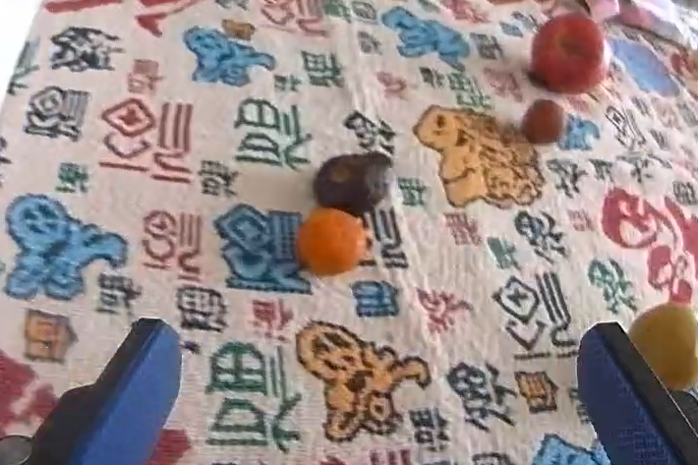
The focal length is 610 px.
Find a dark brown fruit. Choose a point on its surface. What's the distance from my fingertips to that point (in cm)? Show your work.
Where the fingertips would meet: at (374, 323), depth: about 13.1 cm
Dark brown fruit: at (352, 183), depth: about 30.9 cm
Ahead = object depth - fingertip depth = 30.9 - 13.1 = 17.8 cm
Right of the fingertips: about -1.1 cm
Down from the fingertips: about -2.6 cm
Distance = sqrt(ahead^2 + right^2 + down^2) = sqrt(17.8^2 + (-1.1)^2 + (-2.6)^2) = 18.0 cm
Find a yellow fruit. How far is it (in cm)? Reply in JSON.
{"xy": [668, 333], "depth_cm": 28.7}
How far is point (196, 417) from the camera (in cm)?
22.3
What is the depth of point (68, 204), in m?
0.269
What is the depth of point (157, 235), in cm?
27.6
